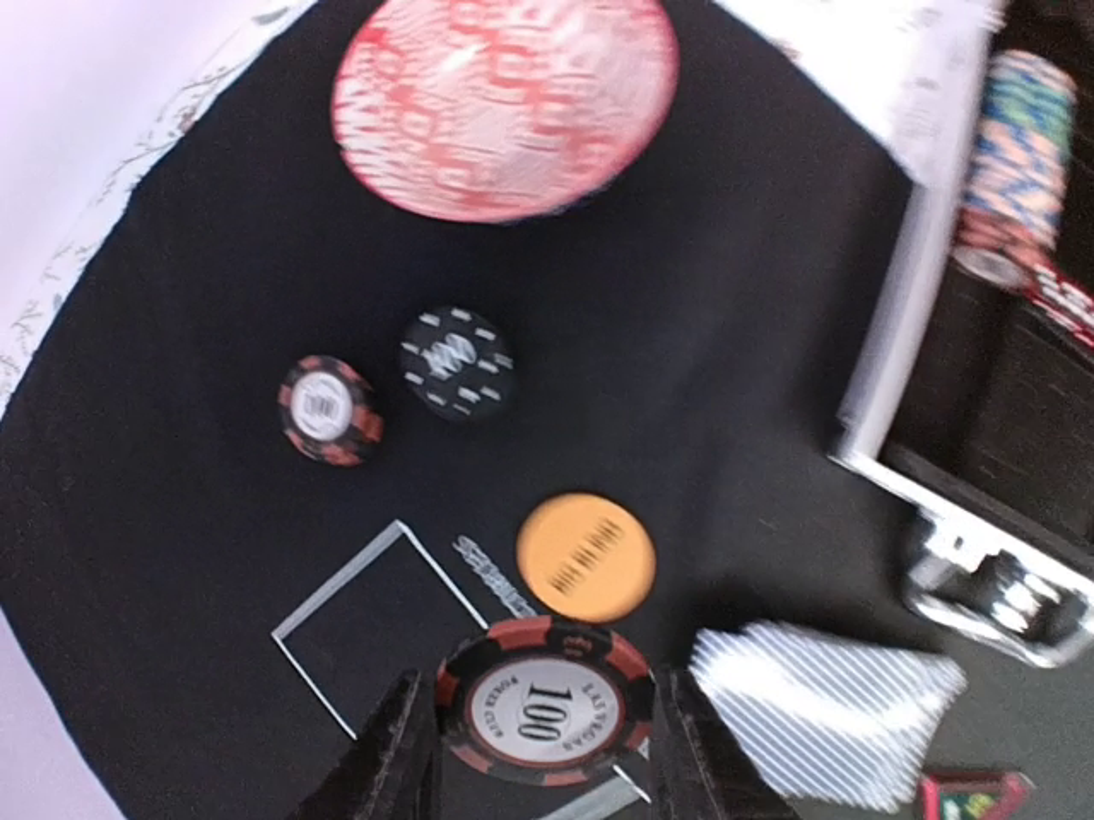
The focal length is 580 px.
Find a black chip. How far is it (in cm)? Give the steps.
Pixel: (457, 363)
Endpoints: (450, 306), (463, 421)
Size in pixels = √((463 - 450)² + (421 - 306)²) = 116 px
True size ≈ 4.3 cm
Depth = focal length · true size / size in pixels = 580 · 4.3 / 116 = 21.5 cm
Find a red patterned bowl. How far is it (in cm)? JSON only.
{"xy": [481, 110], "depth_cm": 21.9}
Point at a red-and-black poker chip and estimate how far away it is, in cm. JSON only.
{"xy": [544, 699], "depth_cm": 8.9}
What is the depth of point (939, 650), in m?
0.188
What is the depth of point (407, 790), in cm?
6.1
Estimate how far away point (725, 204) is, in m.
0.211
